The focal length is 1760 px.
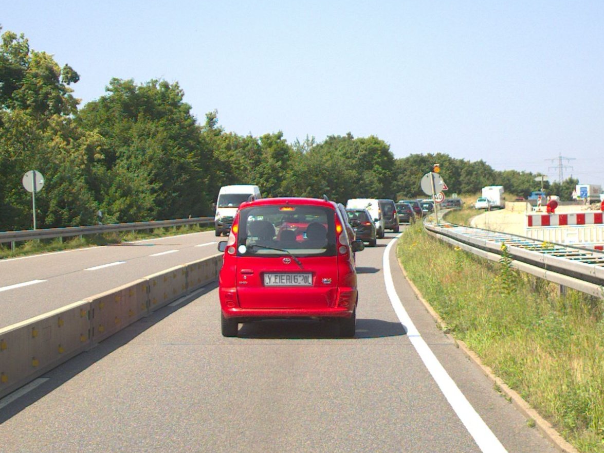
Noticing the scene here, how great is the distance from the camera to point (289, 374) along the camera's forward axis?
16442mm

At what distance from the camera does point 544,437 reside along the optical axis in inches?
466

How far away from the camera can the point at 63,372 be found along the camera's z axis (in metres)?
16.3

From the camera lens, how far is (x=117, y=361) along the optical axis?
57.7ft

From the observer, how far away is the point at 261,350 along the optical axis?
62.1 ft

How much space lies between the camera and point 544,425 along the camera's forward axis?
12.2m

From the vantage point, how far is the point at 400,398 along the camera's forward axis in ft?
46.8

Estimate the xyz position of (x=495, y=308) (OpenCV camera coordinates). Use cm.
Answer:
(240, 101, 2180)

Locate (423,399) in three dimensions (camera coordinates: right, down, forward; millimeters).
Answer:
(980, 1380, 14172)

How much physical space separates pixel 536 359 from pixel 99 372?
407 centimetres

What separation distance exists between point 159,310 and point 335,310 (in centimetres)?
493

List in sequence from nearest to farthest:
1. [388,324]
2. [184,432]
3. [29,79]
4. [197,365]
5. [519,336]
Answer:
[184,432], [197,365], [519,336], [388,324], [29,79]

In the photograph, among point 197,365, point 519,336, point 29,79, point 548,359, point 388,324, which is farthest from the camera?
point 29,79

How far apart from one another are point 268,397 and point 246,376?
162cm

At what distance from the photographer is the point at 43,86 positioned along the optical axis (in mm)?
66832

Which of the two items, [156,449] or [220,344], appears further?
[220,344]

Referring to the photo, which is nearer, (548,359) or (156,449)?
(156,449)

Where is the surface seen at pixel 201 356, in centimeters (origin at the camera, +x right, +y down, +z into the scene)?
(-104, 134, 1827)

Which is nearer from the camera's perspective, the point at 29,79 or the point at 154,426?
the point at 154,426

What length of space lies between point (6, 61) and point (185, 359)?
50032mm

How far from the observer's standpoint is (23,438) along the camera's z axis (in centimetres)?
1176

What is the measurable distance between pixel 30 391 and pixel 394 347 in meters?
5.76

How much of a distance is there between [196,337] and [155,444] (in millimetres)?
9172
